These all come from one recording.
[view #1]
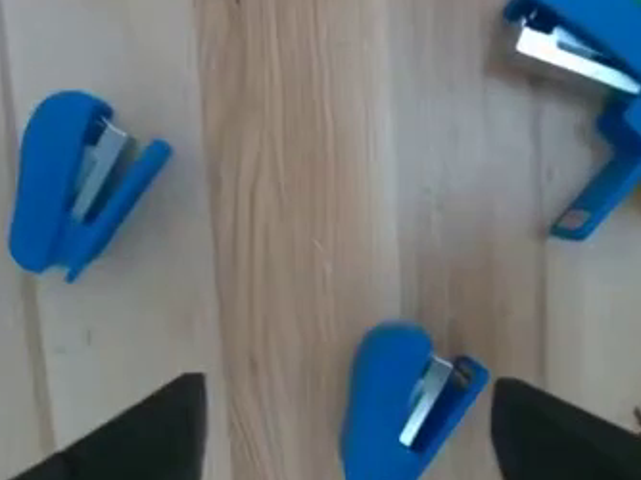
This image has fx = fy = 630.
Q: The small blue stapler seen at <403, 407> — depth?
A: 0.142 metres.
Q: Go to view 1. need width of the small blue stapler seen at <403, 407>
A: 0.026 metres.
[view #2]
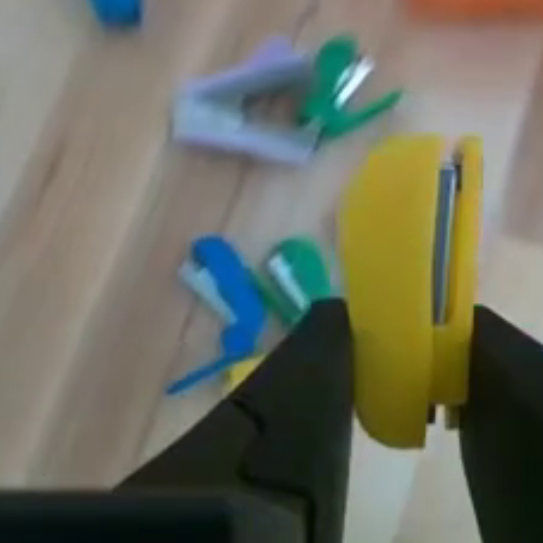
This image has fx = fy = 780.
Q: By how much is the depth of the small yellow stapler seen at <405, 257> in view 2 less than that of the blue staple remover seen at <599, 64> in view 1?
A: 0.035 metres.
